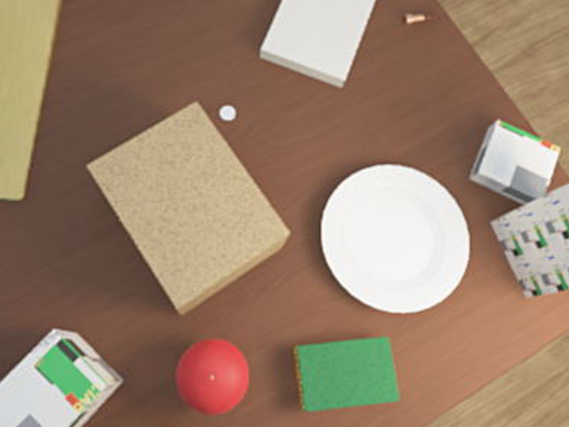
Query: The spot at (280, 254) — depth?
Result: 26.5 inches
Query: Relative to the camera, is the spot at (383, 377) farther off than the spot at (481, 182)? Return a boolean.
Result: false
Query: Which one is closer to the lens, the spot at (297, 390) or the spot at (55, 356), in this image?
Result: the spot at (55, 356)
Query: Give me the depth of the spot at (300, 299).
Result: 26.1 inches
